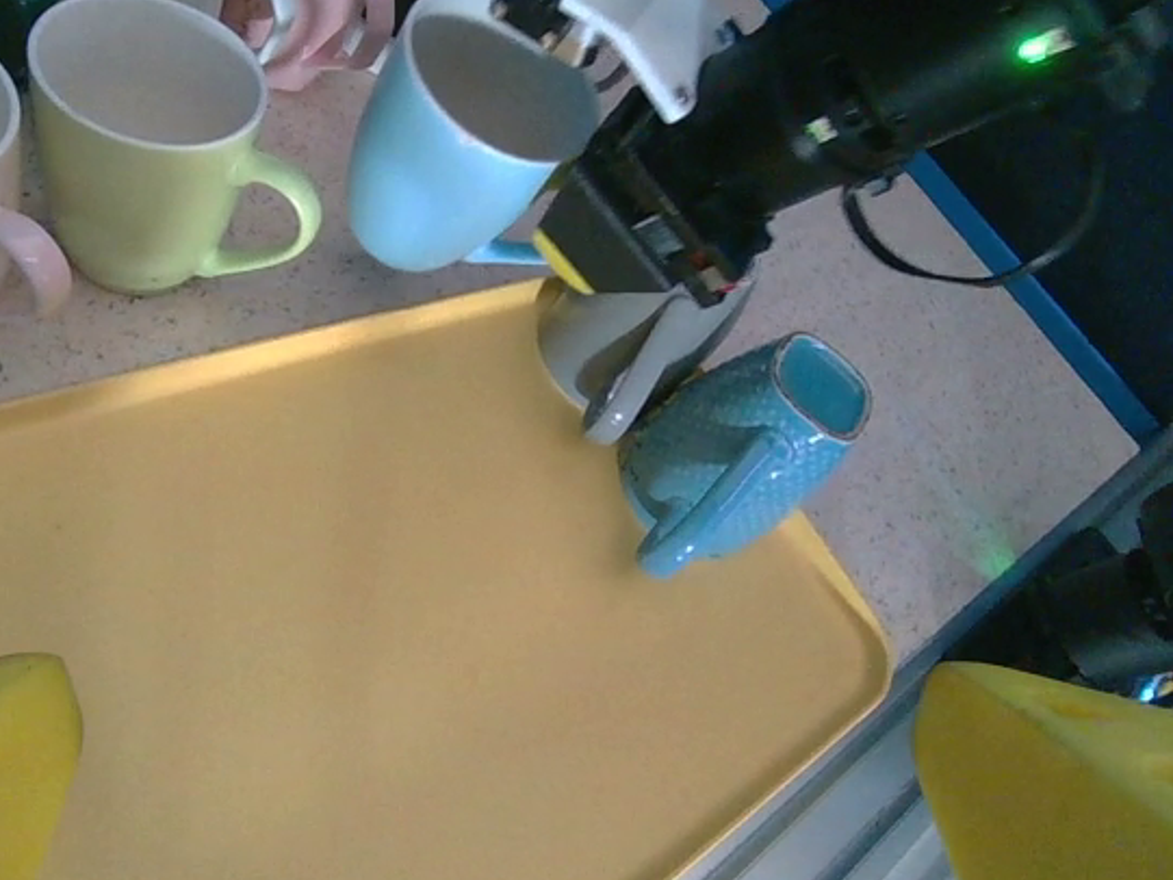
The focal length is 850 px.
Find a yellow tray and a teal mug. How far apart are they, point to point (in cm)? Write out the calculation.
Yellow tray: pixel (354, 618), depth ~ 33.5 cm
Teal mug: pixel (729, 456), depth ~ 36.3 cm
Difference in the image plane ~ 16.9 cm
Depth difference = 36.3 - 33.5 = 2.8 cm
Distance = sqrt(difference in the image plane**2 + depth difference**2) = sqrt(16.9**2 + 2.8**2) = 17.1 cm
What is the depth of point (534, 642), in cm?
36.0
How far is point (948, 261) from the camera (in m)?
0.672
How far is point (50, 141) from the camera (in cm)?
29.9
